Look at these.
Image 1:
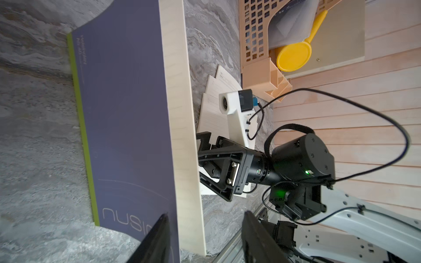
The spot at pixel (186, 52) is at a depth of 8.6 cm.
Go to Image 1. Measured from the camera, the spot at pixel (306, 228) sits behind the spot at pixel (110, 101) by 30.5 cm.
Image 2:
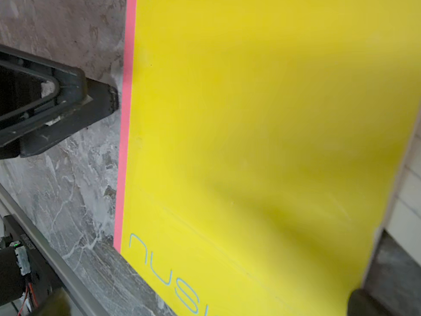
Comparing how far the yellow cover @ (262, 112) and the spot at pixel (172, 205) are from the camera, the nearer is the yellow cover @ (262, 112).
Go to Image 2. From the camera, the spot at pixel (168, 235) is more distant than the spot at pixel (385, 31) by 9.2 cm.
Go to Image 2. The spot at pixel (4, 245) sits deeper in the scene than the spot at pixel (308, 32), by 32.2 cm.
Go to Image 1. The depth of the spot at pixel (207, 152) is 18.8 cm.
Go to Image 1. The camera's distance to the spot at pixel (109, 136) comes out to 14.1 cm.
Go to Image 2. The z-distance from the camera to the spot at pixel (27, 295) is 37.4 cm.
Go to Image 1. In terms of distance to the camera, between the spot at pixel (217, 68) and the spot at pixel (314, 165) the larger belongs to the spot at pixel (217, 68).
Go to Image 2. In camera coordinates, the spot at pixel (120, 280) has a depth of 22.7 cm.
